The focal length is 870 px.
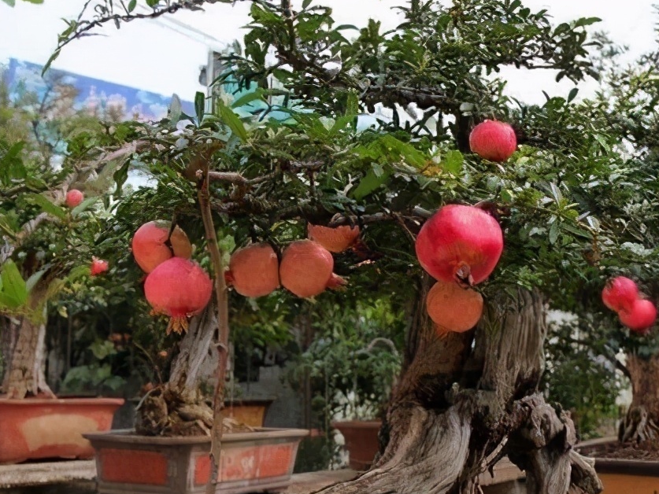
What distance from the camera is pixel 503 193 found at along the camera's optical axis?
86cm

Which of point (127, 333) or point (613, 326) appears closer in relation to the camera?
point (613, 326)

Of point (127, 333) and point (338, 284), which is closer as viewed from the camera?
point (338, 284)

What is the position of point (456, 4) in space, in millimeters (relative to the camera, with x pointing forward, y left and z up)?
(1390, -203, 389)

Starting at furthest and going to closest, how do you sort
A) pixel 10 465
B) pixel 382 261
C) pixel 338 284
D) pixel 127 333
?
pixel 127 333, pixel 10 465, pixel 382 261, pixel 338 284

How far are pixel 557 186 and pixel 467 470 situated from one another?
602 mm

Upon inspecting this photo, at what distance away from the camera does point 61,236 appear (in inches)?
42.4

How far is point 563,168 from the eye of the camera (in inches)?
45.7

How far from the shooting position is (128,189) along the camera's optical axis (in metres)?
1.15

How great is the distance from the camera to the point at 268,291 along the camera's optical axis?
93 centimetres

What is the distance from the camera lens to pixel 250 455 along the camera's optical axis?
8.29 feet

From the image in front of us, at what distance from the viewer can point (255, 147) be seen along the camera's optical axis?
2.60ft

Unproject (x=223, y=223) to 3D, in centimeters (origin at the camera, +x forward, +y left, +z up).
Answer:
(94, 11, 3)

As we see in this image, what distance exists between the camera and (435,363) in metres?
1.49

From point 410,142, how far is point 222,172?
0.72 feet

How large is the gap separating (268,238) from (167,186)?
124 mm

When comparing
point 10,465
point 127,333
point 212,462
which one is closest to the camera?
point 212,462

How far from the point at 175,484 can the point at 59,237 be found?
1392mm

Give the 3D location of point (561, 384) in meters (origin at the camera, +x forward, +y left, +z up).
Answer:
(3.28, -0.88, -0.52)

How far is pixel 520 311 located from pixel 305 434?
135 cm

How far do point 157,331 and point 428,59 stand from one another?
257 cm

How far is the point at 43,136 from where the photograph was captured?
3537 millimetres

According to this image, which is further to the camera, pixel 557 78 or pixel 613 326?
pixel 613 326
